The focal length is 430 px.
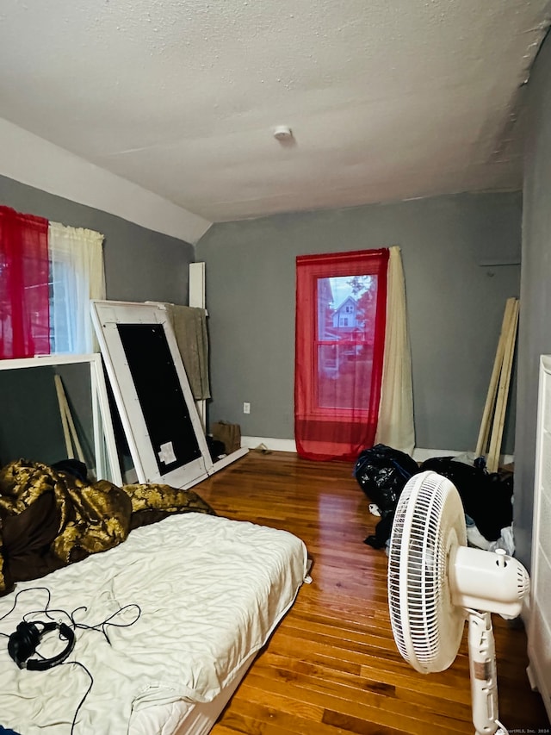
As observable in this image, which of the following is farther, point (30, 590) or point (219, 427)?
point (219, 427)

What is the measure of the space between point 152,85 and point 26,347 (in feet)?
5.53

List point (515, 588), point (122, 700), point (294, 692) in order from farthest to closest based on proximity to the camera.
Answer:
1. point (294, 692)
2. point (122, 700)
3. point (515, 588)

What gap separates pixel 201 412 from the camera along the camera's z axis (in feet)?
14.4

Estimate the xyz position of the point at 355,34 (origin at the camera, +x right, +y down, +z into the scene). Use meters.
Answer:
(0.30, -1.25, 1.62)

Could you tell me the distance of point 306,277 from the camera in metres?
4.05

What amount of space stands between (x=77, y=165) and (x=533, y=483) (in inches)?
122

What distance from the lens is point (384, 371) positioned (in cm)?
382

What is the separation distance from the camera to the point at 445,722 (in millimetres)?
1352

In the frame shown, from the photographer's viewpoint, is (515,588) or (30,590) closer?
(515,588)

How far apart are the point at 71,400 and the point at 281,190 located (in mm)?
2239

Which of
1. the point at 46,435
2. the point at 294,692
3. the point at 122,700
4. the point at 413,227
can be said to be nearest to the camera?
the point at 122,700

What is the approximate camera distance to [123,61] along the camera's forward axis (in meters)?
1.78

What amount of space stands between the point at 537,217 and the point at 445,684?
1.78 m

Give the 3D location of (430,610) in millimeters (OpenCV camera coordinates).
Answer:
(300, 468, 832)

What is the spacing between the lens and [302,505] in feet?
9.98

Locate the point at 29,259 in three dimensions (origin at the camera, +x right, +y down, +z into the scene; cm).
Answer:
(-153, -67, 268)

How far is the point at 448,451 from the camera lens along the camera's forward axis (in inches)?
149

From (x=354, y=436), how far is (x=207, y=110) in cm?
285

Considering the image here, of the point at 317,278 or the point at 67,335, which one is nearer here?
the point at 67,335

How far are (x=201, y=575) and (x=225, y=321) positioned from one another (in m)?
3.04

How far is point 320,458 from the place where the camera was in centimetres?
406

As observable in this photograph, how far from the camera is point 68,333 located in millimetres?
3023
